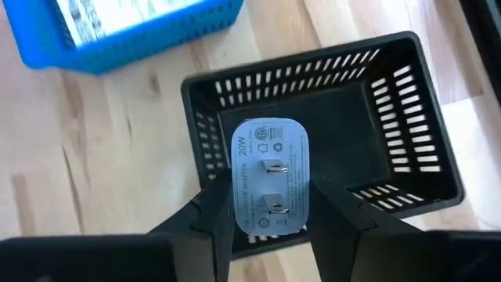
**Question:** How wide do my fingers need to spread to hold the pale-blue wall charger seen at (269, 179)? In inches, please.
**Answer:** Around 1.1 inches, I'd say.

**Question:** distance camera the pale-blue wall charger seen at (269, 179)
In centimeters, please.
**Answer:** Close to 9.0 centimeters.

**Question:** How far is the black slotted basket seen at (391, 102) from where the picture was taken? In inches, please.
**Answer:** 7.6 inches.

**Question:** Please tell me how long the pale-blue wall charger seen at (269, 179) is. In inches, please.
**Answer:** Approximately 1.7 inches.

